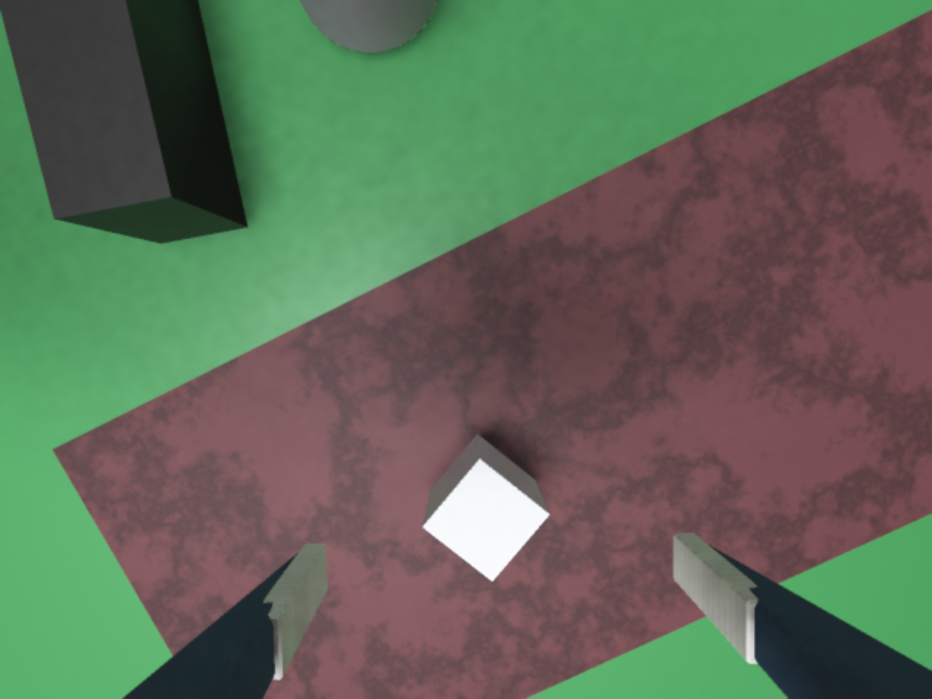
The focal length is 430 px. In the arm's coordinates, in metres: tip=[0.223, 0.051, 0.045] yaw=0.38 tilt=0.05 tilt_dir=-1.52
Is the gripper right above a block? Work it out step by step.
Block: at (125, 115)
Where the gripper would land: (482, 429)
Error right in the picture ≈ -0.141 m
Error up in the picture ≈ 0.147 m
Picture right, in the arm's axes = (cos(yaw), sin(yaw)) = (cos(0.38), sin(0.38)) = (0.929, 0.371)
Picture up, in the arm's axes = (-sin(yaw), cos(yaw)) = (-0.371, 0.929)
Move = error right × picture right + error up × picture up = -0.141 × (0.929, 0.371) + 0.147 × (-0.371, 0.929) = (-0.186, 0.084) m
Target = tip + move = (0.223, 0.051) + (-0.186, 0.084) = (0.037, 0.135) m
Distance to move = √((-0.186)² + 0.084²) = 0.204 m
Lined up (within 0.02 m)? 0.204 ≥ 0.02, so no
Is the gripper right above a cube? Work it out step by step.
Cube: at (485, 507)
Where the gripper would land: (482, 429)
Error right in the picture ≈ -0.001 m
Error up in the picture ≈ -0.026 m
Picture right, in the arm's axes = (cos(yaw), sin(yaw)) = (cos(0.38), sin(0.38)) = (0.929, 0.371)
Picture up, in the arm's axes = (-sin(yaw), cos(yaw)) = (-0.371, 0.929)
Move = error right × picture right + error up × picture up = -0.001 × (0.929, 0.371) + (-0.026) × (-0.371, 0.929) = (0.009, -0.025) m
Target = tip + move = (0.223, 0.051) + (0.009, -0.025) = (0.232, 0.026) m
Distance to move = √(0.009² + (-0.025)²) = 0.027 m
Lined up (within 0.02 m)? 0.027 ≥ 0.02, so no
